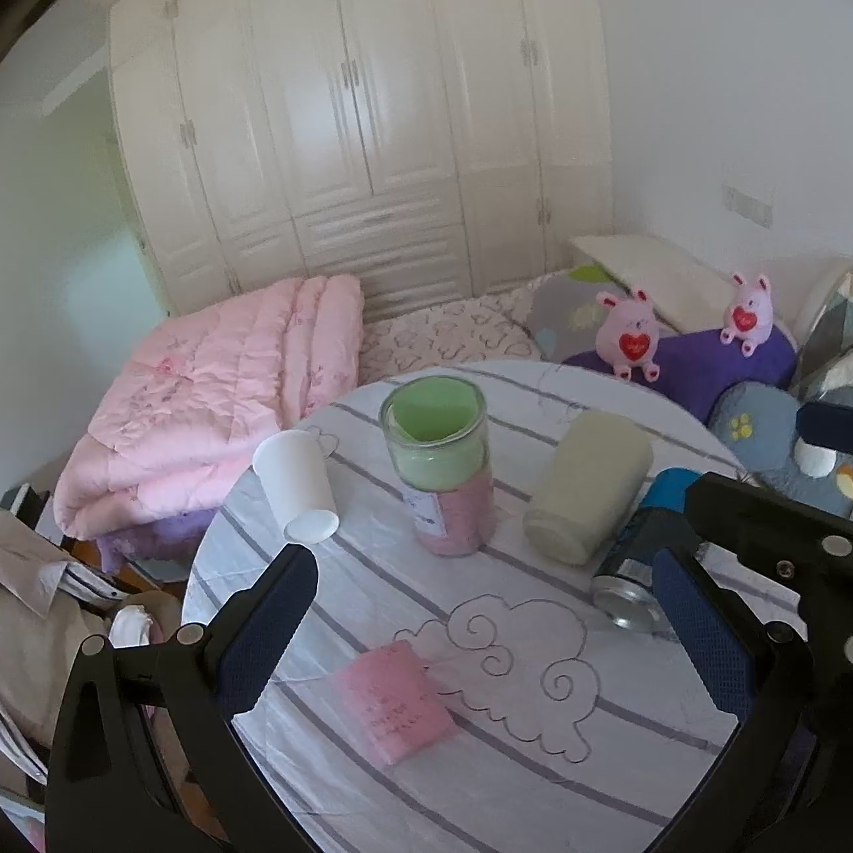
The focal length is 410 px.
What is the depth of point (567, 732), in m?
0.203
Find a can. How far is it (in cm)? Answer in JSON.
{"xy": [620, 587], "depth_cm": 22.6}
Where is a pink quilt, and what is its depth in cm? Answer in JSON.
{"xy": [226, 376], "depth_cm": 90.4}
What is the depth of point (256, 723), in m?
0.207
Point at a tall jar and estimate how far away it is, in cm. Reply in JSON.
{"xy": [434, 420], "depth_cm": 27.1}
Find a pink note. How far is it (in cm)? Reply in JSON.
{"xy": [386, 690], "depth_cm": 18.9}
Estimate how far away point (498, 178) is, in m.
1.645
